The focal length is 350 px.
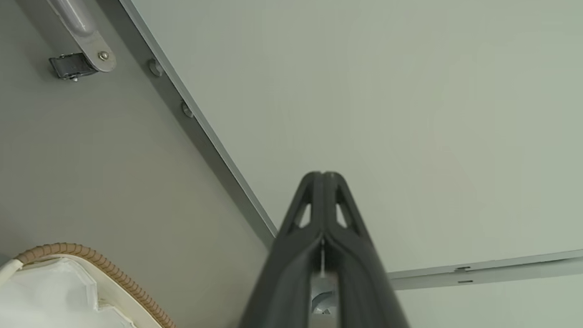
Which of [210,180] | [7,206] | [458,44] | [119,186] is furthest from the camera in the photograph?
[210,180]

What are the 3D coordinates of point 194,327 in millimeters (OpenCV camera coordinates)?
(-181, 309, 663)

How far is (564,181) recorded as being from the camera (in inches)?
24.22

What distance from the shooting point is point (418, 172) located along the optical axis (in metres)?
0.675

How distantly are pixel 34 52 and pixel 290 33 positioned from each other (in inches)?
15.06

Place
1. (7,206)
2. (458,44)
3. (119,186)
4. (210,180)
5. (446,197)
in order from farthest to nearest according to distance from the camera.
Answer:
(210,180)
(446,197)
(119,186)
(458,44)
(7,206)

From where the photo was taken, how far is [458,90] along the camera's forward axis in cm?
56.2

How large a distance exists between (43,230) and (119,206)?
121 mm

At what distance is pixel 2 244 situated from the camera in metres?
0.430

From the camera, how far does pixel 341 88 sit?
0.606 m

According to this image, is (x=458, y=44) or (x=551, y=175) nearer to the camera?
(x=458, y=44)

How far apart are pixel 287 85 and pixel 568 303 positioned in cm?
86.4

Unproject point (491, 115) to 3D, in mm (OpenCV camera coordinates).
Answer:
(346, -84, 574)

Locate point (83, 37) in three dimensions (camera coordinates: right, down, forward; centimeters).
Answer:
(-29.7, -18.2, 50.8)

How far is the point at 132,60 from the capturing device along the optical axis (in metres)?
0.679

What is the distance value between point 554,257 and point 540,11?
561 mm

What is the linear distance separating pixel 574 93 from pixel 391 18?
1.041ft

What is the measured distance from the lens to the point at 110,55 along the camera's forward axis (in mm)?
545

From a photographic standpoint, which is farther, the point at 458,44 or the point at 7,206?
the point at 458,44

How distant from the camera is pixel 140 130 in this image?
2.161 ft

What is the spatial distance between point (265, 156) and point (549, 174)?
54.8 cm

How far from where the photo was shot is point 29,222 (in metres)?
0.464

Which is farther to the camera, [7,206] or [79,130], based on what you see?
[79,130]
